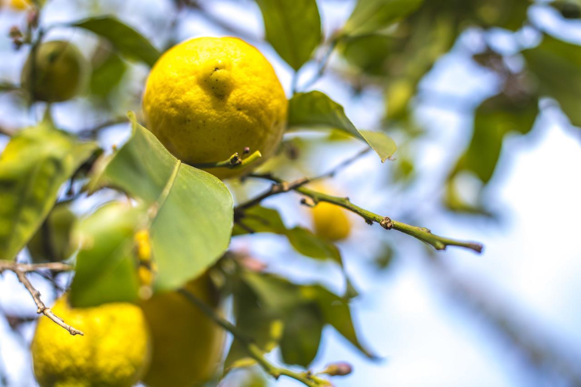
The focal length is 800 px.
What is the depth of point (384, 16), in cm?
52.1
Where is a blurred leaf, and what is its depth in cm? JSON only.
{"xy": [172, 206], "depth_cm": 32.3}
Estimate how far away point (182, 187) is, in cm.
33.7
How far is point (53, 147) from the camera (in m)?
0.475
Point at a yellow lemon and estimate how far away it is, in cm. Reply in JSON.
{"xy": [215, 101], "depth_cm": 38.8}
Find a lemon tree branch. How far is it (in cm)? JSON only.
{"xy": [358, 210], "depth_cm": 38.4}
